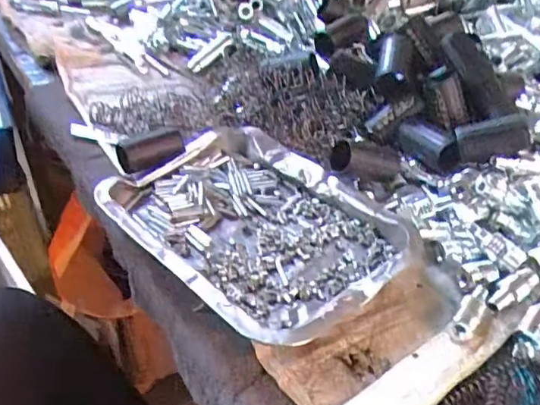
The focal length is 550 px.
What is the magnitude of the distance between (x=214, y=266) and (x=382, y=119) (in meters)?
0.244

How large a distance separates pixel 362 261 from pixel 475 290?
9.1 centimetres

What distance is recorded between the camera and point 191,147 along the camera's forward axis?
573 millimetres

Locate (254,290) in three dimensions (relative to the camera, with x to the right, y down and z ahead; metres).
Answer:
(-0.012, 0.071, 0.442)

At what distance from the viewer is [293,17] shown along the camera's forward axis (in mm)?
754

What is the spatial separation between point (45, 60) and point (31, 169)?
42.1 cm

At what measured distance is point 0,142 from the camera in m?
1.082

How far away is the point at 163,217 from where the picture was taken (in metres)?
0.503

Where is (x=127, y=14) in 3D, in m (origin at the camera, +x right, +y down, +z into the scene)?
(-0.233, -0.307, 0.897)

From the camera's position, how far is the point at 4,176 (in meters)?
1.119

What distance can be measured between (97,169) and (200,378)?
27.1cm

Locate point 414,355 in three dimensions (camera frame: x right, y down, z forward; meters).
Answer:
(0.106, 0.112, 0.402)

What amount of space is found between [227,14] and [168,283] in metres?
0.474

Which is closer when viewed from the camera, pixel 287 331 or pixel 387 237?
pixel 287 331

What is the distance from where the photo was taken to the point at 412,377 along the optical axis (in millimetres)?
386

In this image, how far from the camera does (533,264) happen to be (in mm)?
447

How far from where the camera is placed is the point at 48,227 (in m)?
1.184

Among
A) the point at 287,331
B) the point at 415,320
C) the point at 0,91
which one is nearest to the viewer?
the point at 287,331

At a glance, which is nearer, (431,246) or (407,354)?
(407,354)

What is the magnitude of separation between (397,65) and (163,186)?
27.1cm

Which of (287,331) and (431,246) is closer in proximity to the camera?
(287,331)

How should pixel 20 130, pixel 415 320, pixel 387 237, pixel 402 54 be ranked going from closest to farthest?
pixel 415 320
pixel 387 237
pixel 402 54
pixel 20 130

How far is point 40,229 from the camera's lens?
3.818 ft
